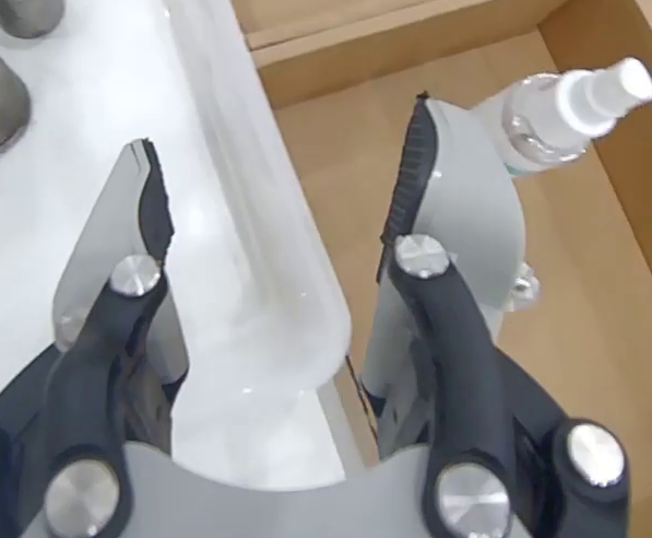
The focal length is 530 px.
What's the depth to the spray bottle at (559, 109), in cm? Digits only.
18.6
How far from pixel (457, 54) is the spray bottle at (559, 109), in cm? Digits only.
13.3
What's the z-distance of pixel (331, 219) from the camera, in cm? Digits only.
28.4
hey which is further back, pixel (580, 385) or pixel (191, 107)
pixel (580, 385)
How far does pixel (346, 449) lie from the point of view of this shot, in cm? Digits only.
28.6
